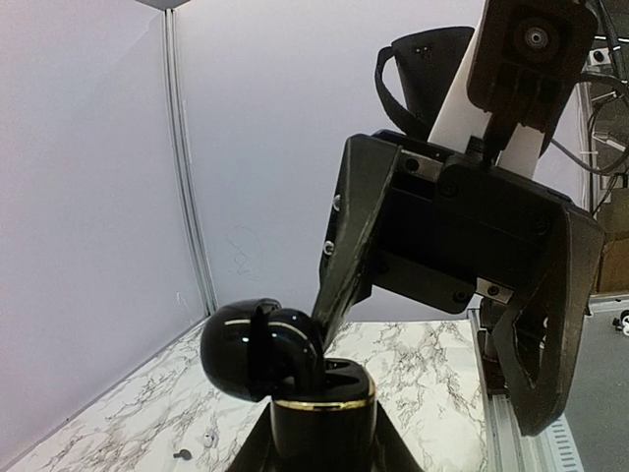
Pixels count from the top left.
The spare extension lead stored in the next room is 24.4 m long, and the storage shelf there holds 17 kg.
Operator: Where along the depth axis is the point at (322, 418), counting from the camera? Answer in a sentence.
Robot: The depth at the point at (322, 418) is 65 mm.
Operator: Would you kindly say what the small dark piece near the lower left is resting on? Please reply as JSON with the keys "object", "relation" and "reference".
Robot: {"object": "small dark piece", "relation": "on", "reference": "white marble-patterned tabletop"}
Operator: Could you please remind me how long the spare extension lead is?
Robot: The spare extension lead is 24.4 m long.
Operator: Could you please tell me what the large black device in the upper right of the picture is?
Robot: It is a black robotic gripper on an arm.
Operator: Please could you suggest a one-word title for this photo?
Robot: Robotics
